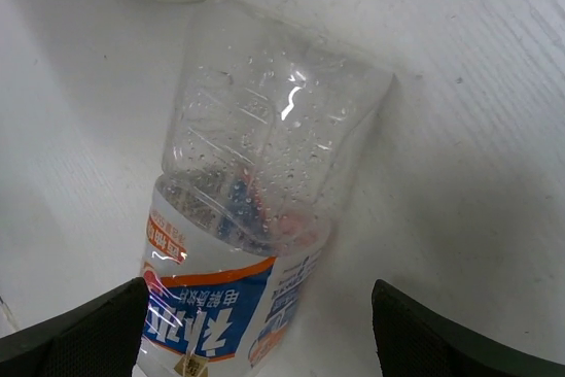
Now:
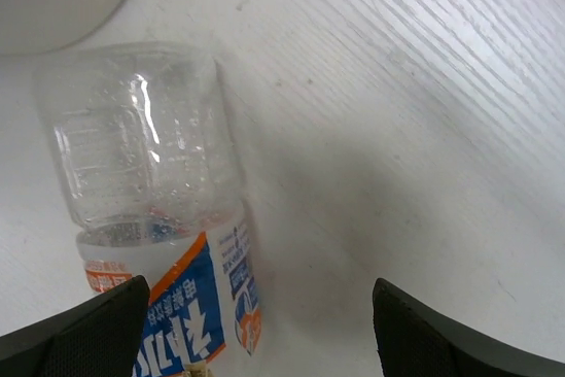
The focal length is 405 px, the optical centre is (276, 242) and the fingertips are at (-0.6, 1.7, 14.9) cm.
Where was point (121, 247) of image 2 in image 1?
[189, 221]
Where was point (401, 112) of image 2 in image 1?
out of view
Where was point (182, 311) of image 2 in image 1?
[212, 311]
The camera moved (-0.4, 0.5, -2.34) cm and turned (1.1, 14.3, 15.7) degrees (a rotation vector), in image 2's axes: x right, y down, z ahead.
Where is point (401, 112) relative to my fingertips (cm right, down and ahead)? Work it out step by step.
In image 1: out of view, so can't triangulate
Estimated depth ≈ 17.1 cm
Right of the camera = (x − centre x) × depth / focal length = (401 − 276) × 17.1 / 405 = 5.3 cm
Down from the camera = (y − centre y) × depth / focal length = (112 − 242) × 17.1 / 405 = -5.5 cm
Offset = (right, down, depth) − fingertips = (5.3, -5.5, 17.1) − (-0.6, 1.7, 14.9) = (5.9, -7.2, 2.2) cm
Between the fingers? no
